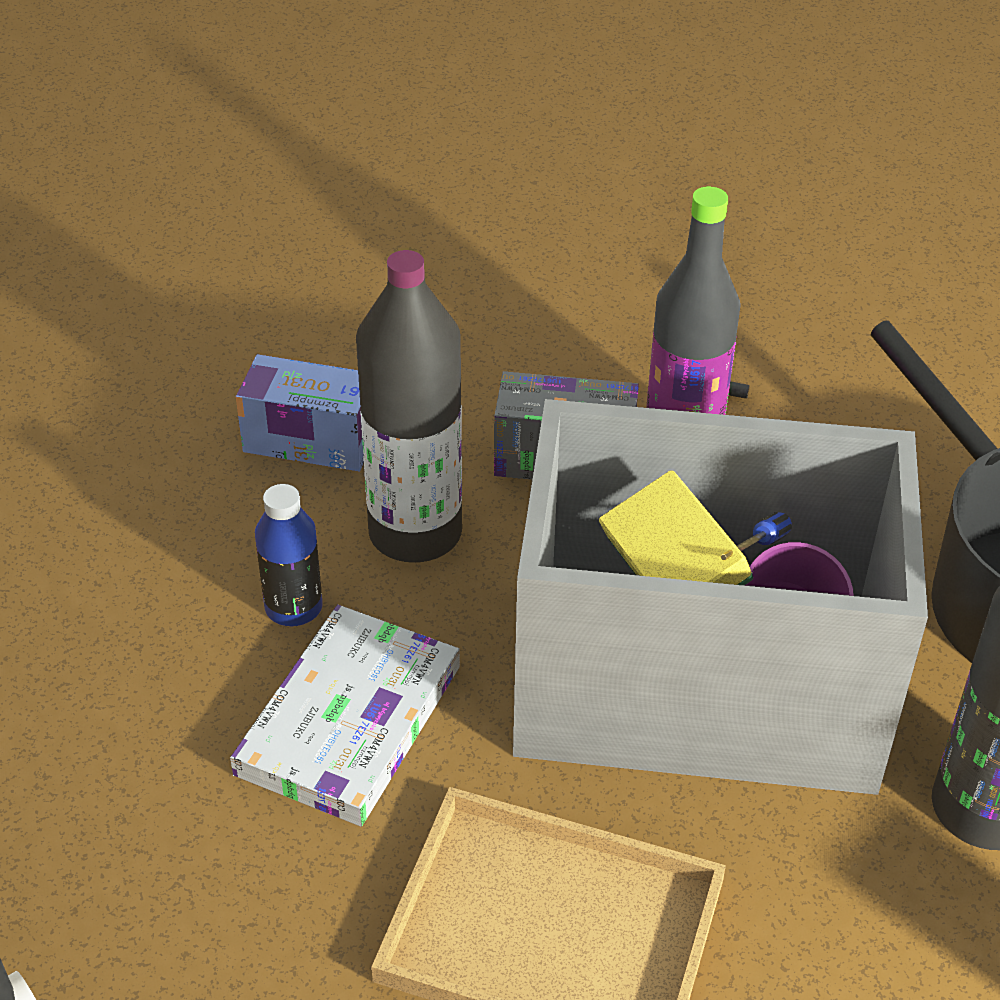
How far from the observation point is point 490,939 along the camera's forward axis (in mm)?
1312

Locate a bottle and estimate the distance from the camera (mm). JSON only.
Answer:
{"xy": [411, 416], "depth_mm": 1461}

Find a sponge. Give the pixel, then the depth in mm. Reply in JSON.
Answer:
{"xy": [673, 536], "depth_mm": 1355}

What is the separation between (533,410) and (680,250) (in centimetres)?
40.2

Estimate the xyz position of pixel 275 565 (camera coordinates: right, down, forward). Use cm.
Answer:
(-19.2, 5.6, 147.9)

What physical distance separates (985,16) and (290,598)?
1353 mm

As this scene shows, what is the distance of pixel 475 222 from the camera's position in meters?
1.961

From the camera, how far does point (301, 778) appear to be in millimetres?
1387

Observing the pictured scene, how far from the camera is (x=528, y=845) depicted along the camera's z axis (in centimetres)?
137.1

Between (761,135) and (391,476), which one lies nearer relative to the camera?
(391,476)

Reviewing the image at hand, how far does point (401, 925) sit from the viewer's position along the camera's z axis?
130.5 centimetres

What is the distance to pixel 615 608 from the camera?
129.1cm

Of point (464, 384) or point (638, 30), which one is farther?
point (638, 30)

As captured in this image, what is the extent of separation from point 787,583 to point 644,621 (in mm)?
192

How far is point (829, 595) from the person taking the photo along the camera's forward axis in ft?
4.169

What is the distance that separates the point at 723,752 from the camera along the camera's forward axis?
55.03 inches

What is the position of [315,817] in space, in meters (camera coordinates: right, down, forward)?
(-0.148, 0.255, 1.392)

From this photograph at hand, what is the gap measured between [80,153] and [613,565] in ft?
3.018

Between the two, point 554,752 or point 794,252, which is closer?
point 554,752
